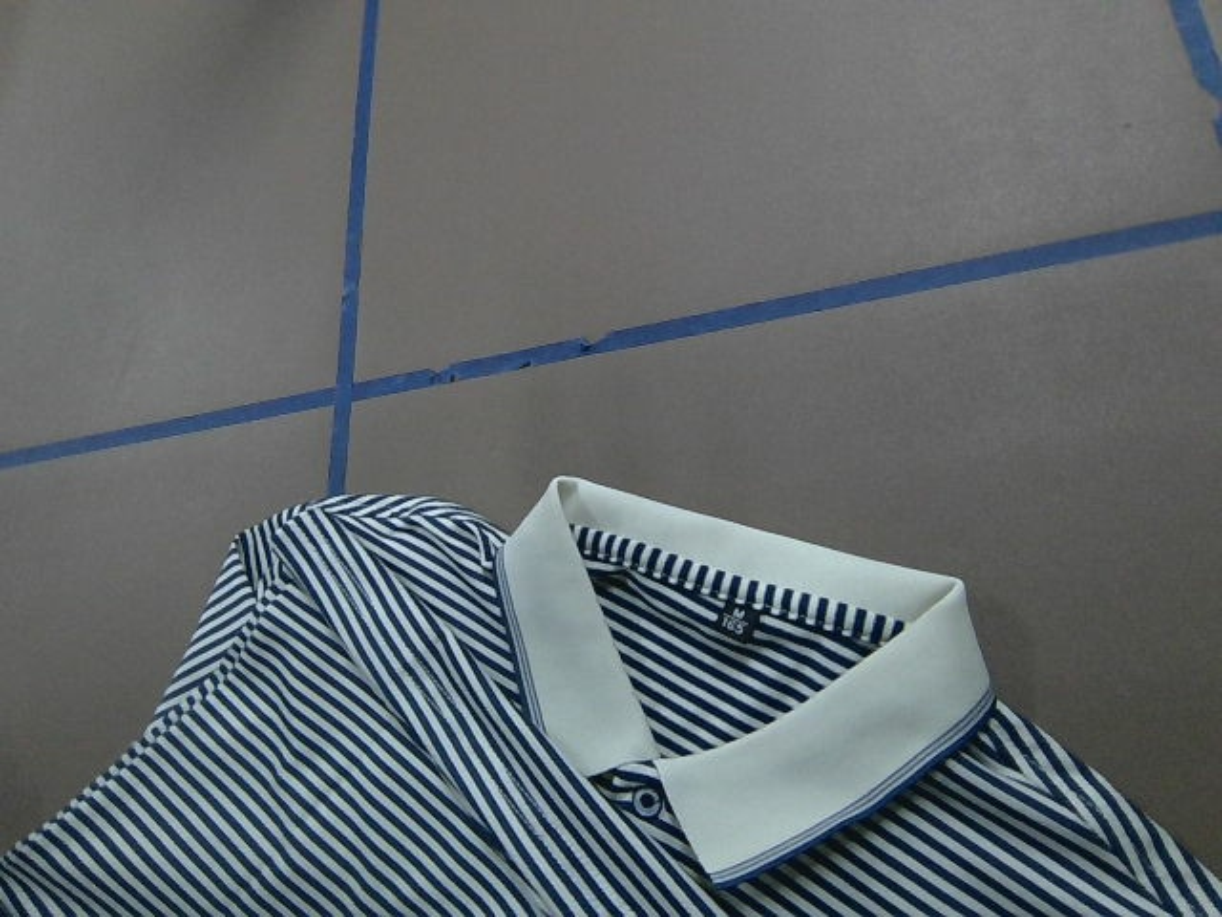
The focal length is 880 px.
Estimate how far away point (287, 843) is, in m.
0.346
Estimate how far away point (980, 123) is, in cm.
37.9
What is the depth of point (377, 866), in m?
0.334
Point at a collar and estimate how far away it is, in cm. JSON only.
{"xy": [757, 797], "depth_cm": 29.9}
